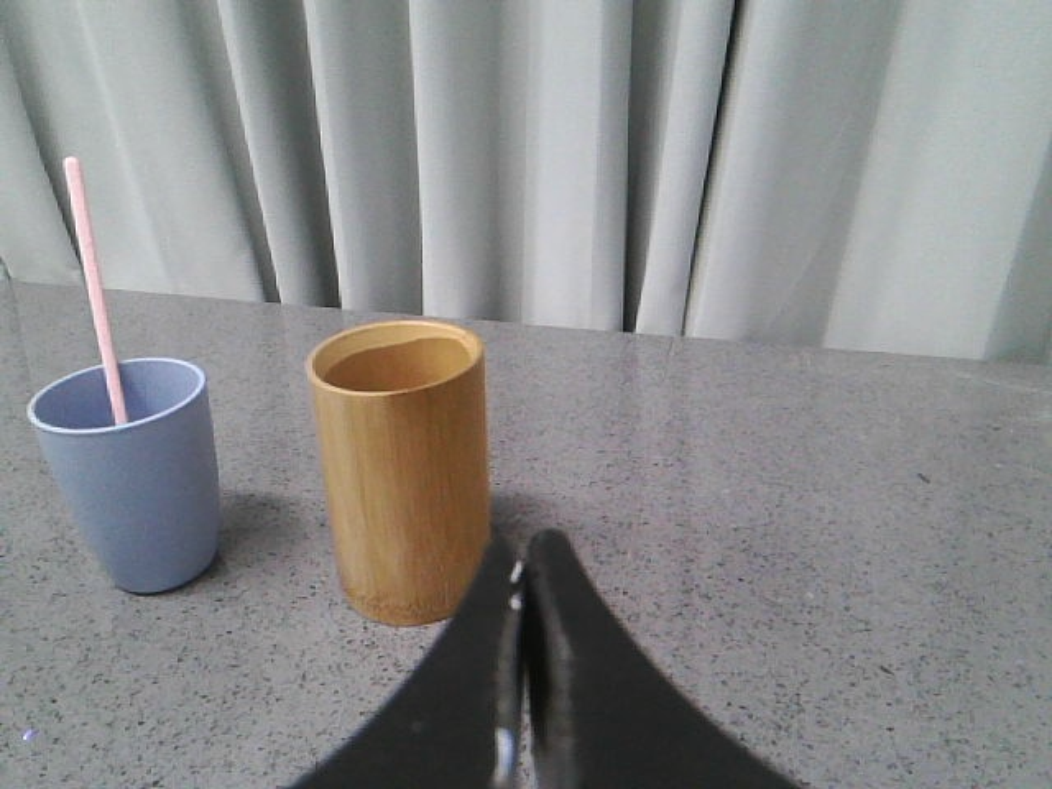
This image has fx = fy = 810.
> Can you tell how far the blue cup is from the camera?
37.2 cm
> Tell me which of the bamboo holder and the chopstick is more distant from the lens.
the chopstick
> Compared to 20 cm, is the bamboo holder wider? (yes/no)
no
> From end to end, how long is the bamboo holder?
14.9 cm
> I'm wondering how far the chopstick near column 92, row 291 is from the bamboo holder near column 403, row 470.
19.8 cm
